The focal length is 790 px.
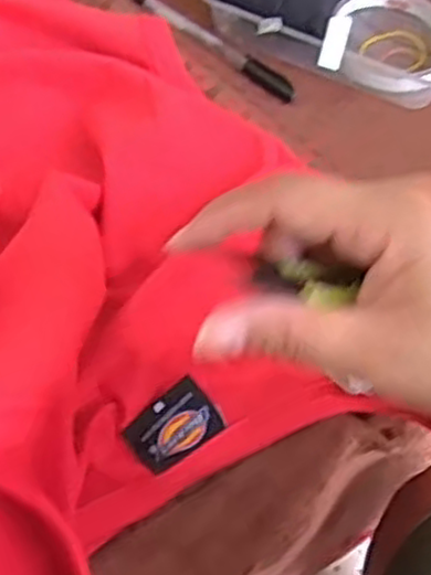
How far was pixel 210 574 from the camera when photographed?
33.8cm

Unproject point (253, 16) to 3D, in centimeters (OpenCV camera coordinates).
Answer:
(2.4, -16.9, 47.4)

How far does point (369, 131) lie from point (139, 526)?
0.265 meters

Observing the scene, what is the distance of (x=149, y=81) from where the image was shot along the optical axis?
1.458 ft

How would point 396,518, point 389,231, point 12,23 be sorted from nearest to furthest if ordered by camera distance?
point 389,231
point 12,23
point 396,518

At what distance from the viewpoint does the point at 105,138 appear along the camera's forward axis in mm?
420

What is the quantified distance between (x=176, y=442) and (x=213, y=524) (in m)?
0.037

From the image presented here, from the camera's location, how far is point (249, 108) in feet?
1.529

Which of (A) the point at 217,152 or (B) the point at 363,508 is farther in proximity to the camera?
(B) the point at 363,508

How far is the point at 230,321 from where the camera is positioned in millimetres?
243

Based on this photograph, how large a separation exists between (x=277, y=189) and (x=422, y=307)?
0.192ft

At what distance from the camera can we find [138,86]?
1.458 feet

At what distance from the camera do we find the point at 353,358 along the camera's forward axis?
0.794 feet

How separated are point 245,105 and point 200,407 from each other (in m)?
0.200

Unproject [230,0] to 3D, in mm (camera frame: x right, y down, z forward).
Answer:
(9, -179, 476)

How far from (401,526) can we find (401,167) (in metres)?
0.257

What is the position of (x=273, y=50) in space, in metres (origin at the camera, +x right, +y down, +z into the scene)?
(0.038, -0.156, 0.503)

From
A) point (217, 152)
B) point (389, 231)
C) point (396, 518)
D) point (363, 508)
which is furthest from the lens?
point (363, 508)

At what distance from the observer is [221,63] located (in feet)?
1.617

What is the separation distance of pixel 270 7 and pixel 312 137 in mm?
86

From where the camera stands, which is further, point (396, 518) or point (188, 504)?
point (396, 518)

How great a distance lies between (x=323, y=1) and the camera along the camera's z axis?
476mm

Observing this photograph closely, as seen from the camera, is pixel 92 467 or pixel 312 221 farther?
pixel 92 467
